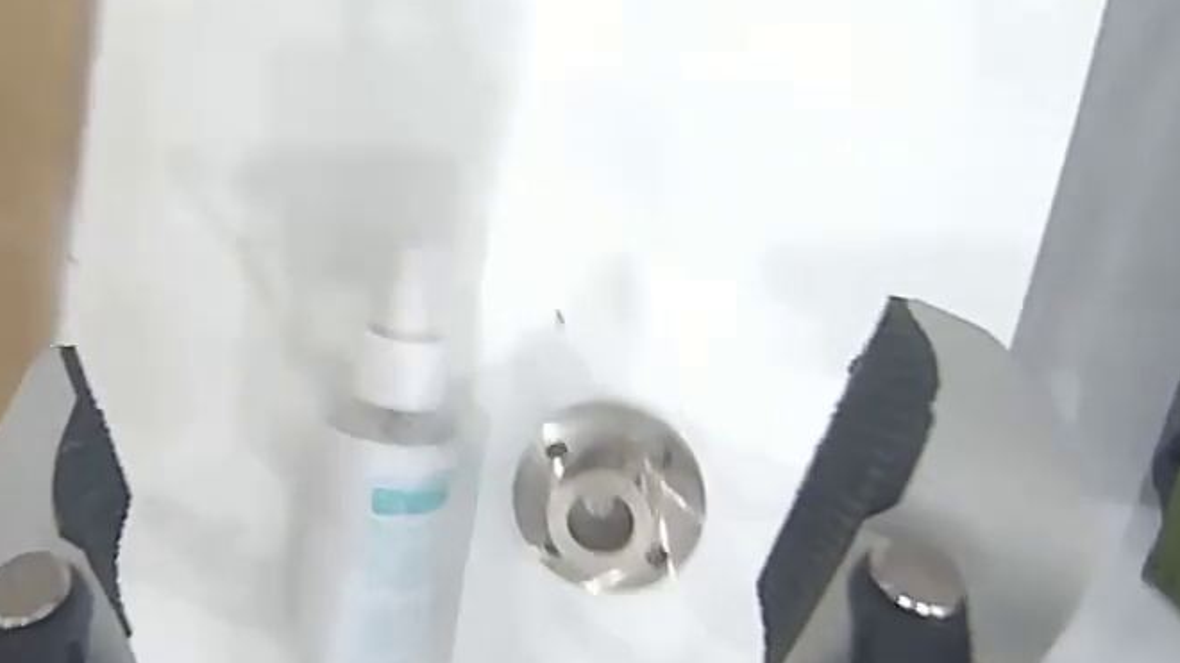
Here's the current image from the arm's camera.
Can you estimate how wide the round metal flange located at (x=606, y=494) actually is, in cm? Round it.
about 6 cm
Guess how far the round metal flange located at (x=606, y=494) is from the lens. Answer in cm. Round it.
about 25 cm
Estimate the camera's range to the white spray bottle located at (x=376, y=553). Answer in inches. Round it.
about 10 in
